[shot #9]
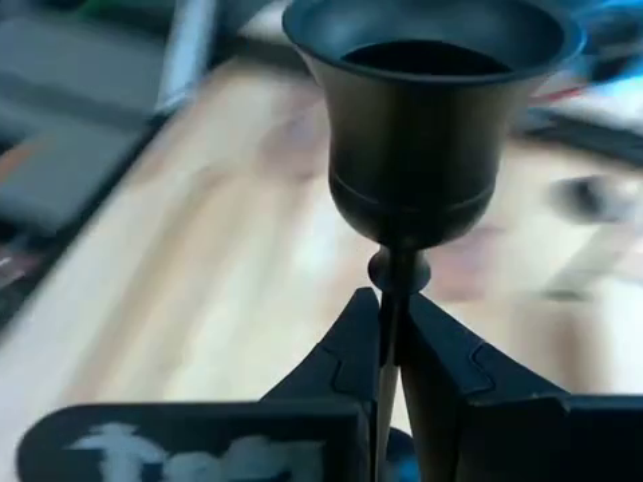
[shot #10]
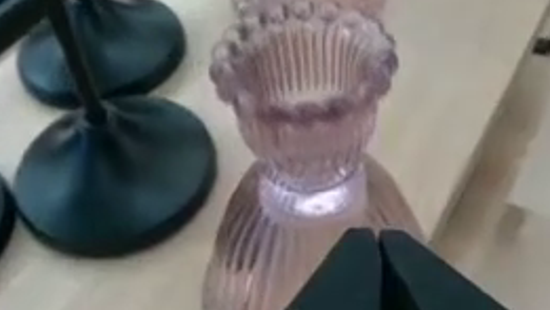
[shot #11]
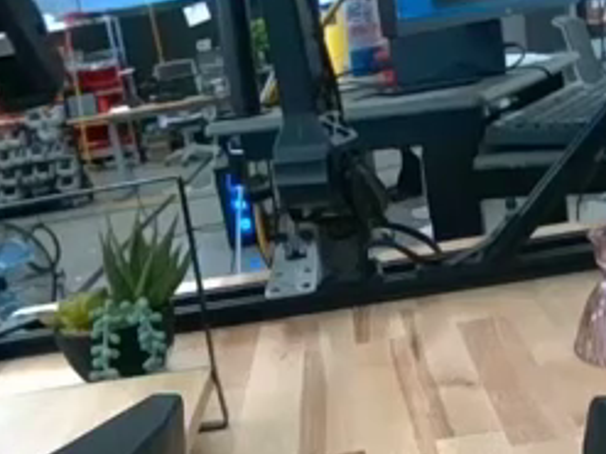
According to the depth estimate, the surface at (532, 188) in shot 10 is 304 mm from the camera.
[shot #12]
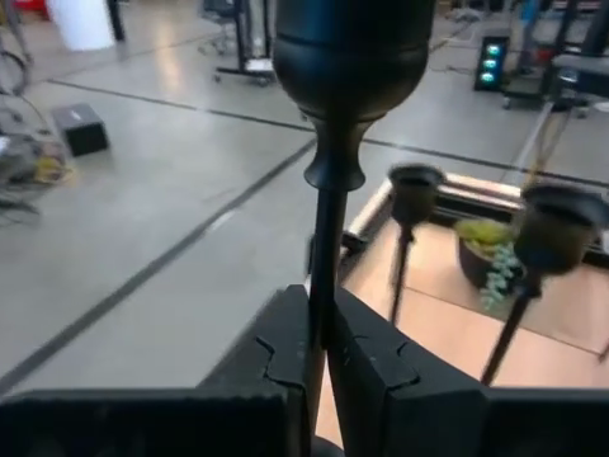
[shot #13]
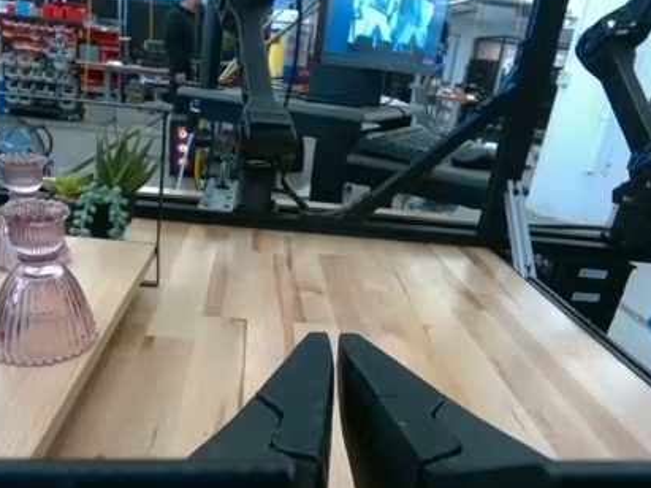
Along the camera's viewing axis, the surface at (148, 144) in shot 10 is 243 mm out.
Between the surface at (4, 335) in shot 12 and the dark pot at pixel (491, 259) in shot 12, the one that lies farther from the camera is the surface at (4, 335) in shot 12.
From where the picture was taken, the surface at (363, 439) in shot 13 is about 84 mm away.
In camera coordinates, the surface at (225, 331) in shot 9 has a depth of 380 mm.
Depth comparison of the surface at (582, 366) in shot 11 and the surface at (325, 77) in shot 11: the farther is the surface at (325, 77) in shot 11.
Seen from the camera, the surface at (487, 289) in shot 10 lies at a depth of 272 mm.
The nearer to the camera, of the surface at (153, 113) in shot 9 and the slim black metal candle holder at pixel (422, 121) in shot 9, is the slim black metal candle holder at pixel (422, 121) in shot 9.
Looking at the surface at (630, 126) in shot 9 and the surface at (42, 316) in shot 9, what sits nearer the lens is the surface at (42, 316) in shot 9.
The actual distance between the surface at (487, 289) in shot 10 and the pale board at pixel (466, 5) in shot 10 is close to 131 mm.
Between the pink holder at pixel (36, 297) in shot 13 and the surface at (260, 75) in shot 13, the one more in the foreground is the pink holder at pixel (36, 297) in shot 13.
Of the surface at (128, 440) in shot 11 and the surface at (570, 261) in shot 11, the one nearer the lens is the surface at (128, 440) in shot 11.
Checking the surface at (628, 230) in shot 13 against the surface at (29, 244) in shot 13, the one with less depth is the surface at (29, 244) in shot 13.
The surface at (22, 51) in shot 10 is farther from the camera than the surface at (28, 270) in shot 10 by 64 mm.
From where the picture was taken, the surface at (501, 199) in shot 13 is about 815 mm away.
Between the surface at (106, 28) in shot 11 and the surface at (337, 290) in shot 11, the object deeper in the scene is the surface at (106, 28) in shot 11.
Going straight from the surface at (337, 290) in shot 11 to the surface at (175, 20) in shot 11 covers 3208 mm.
